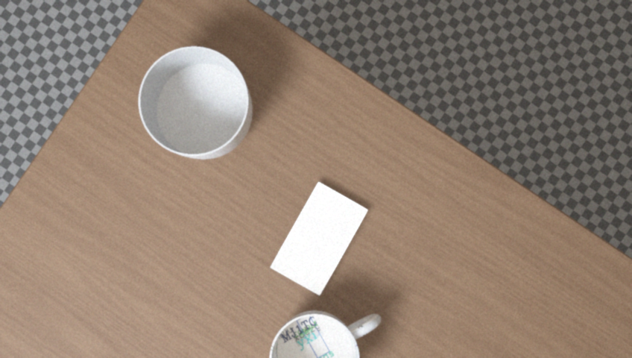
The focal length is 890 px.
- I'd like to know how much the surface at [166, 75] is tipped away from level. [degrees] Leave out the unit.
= 87
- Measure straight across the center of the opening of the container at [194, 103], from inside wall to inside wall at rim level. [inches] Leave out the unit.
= 4.0
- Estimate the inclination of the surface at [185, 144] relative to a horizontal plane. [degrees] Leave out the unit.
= 0
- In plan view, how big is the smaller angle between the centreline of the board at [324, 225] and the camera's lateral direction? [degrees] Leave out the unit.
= 60
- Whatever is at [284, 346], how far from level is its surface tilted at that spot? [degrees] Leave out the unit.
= 0
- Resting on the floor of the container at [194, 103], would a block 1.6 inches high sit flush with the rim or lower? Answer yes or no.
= yes
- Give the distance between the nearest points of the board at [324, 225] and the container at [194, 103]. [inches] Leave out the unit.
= 3.5
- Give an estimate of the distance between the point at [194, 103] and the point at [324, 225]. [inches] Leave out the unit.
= 7.3
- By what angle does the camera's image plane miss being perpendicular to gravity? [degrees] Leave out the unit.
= 2
